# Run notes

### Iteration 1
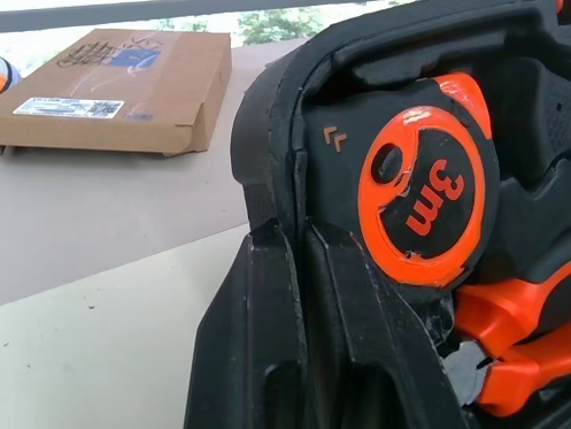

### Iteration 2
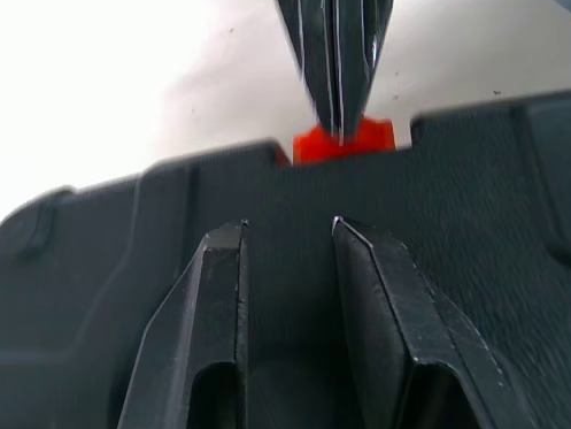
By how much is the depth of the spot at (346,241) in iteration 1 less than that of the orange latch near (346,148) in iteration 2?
0.032 m
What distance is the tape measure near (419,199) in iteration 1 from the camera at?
0.117 m
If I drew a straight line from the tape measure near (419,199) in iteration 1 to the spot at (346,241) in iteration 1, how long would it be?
0.041 m
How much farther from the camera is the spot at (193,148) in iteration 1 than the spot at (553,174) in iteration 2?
0.218 m
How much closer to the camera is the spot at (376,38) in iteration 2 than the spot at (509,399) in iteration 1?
0.024 m
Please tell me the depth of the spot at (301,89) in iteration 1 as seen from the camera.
0.098 m
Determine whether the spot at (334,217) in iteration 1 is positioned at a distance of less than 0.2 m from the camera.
yes
